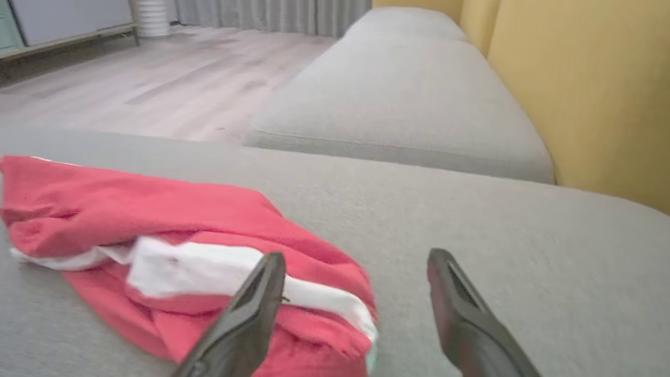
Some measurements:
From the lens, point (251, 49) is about 114.2 in away.
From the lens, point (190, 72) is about 89.0 in away.
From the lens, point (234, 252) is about 7.4 in away.
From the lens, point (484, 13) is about 60.0 in away.
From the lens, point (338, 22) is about 139.8 in away.
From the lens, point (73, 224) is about 9.2 in away.
